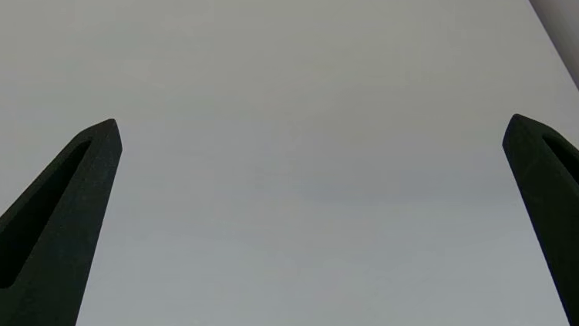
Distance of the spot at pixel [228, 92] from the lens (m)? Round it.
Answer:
approximately 0.43m
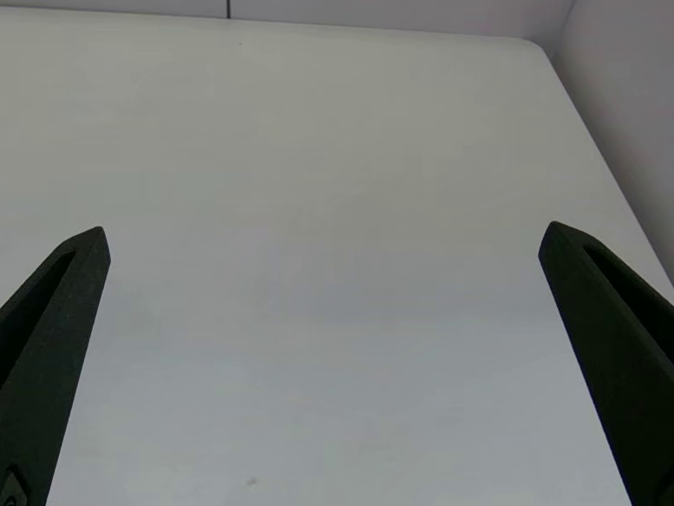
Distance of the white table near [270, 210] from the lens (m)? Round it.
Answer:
approximately 0.42m
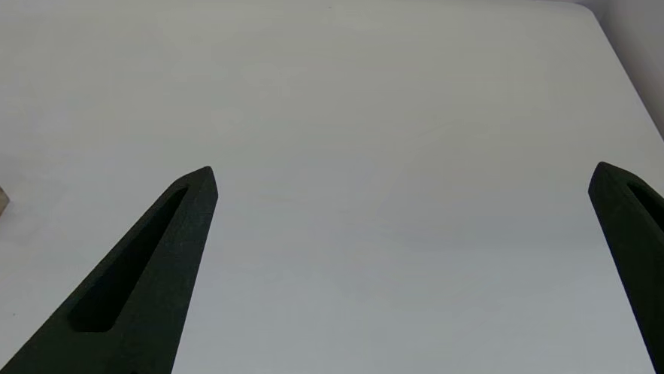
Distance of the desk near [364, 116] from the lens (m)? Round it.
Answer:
approximately 0.46m
